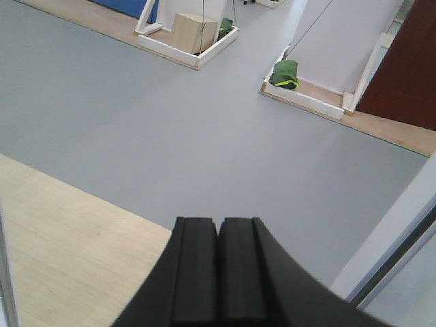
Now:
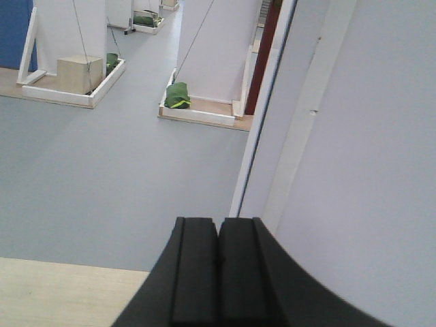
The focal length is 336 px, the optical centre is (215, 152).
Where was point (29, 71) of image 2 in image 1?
[148, 22]
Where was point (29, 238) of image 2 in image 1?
[110, 181]
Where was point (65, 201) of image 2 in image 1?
[151, 155]
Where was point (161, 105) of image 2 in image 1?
[265, 81]
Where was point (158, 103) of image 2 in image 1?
[262, 77]
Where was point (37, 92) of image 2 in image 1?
[150, 43]
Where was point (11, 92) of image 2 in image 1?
[127, 39]
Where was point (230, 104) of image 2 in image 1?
[341, 96]
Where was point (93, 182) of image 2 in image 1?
[181, 142]
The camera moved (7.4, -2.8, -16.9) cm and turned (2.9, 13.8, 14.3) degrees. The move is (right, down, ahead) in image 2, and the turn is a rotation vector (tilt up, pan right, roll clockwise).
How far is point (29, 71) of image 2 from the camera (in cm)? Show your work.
Same point in image 1: (148, 22)
Lens distortion: small
Corrected for the turn = (148, 22) rotated by (-2.9, -13.8, -14.3) degrees = (29, 62)
Shift in y = 62 - 71 = -9 px, too small to triangulate
Estimated depth ~ 298.8 cm
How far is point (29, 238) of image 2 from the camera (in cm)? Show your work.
Same point in image 1: (110, 181)
Lens distortion: small
Corrected for the turn = (110, 181) rotated by (-2.9, -13.8, -14.3) degrees = (26, 241)
Shift in x = 26 - 29 = -3 px, too small to triangulate
Estimated depth ~ 144.3 cm
